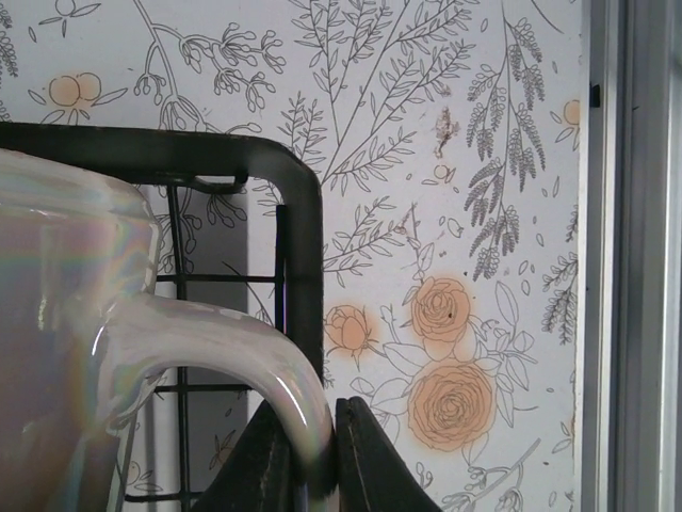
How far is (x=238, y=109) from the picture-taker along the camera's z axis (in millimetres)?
168

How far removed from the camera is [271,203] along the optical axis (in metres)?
0.17

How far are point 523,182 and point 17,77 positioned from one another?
0.648ft

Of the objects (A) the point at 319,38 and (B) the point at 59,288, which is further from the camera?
(A) the point at 319,38

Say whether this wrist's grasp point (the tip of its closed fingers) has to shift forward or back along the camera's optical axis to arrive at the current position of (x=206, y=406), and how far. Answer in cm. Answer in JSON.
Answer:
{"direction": "forward", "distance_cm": 7.5}

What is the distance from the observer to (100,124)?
15.6 cm

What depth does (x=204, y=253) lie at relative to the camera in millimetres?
167

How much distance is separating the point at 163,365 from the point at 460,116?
0.524 ft

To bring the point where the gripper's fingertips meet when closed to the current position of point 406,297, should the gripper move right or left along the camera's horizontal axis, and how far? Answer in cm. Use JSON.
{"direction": "right", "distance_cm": 3.2}

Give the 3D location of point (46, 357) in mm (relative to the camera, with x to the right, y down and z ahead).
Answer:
(-46, 16, 68)

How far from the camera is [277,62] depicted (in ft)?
0.56

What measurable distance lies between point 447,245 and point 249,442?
140 mm

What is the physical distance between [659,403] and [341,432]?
21.1 cm

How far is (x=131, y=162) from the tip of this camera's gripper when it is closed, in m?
0.07

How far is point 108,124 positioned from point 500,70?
0.513ft

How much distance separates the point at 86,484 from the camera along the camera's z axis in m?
0.08

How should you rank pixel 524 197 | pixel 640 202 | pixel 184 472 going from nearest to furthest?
pixel 184 472, pixel 524 197, pixel 640 202

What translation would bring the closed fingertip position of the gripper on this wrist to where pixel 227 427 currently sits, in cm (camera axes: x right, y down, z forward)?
(-3.7, 3.1, 7.8)

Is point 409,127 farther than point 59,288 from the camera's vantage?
Yes

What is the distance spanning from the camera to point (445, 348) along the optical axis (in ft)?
0.64

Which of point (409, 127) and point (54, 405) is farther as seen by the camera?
point (409, 127)

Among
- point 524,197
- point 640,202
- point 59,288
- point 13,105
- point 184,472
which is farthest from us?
point 640,202

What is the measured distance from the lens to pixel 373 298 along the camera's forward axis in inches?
7.32

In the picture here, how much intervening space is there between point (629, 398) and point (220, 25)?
248 mm

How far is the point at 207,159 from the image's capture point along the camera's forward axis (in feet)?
0.36

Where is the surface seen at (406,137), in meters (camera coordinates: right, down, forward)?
(0.026, -0.047, 0.186)

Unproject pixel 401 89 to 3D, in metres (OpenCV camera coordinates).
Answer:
(0.024, -0.066, 0.185)
